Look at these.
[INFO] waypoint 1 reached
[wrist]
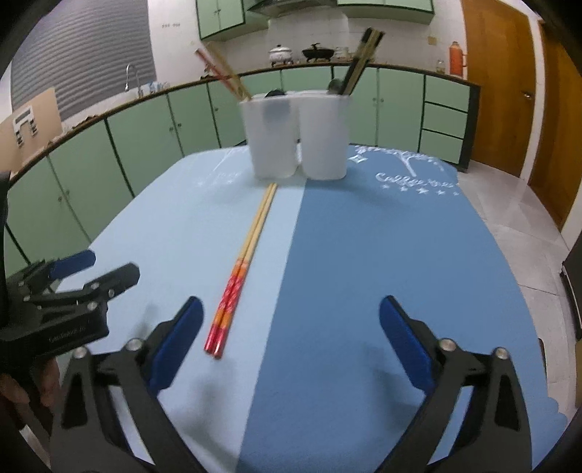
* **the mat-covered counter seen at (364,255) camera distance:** 20 cm
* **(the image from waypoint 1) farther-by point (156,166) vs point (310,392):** 120 cm
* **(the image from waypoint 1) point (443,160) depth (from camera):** 146 cm
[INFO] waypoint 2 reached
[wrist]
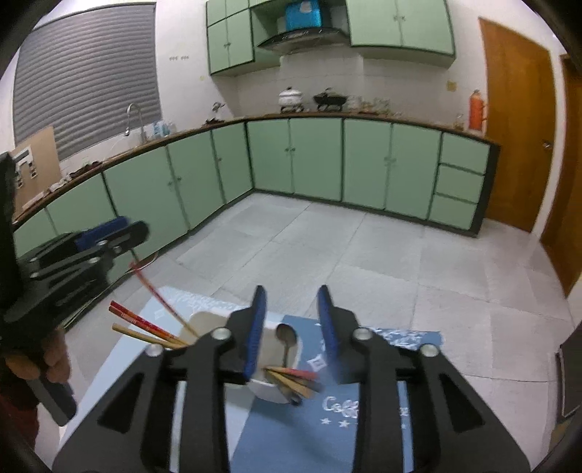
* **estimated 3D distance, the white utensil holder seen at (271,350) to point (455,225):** 175 cm
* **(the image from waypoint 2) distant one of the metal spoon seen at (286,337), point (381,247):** point (381,247)
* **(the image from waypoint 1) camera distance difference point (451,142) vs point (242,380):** 120 cm
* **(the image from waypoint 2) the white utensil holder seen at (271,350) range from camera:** 25 cm
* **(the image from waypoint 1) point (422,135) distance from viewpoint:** 142 cm
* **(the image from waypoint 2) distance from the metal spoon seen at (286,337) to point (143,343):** 33 cm
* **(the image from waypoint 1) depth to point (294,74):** 154 cm
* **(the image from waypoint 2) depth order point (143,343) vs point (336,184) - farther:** point (336,184)
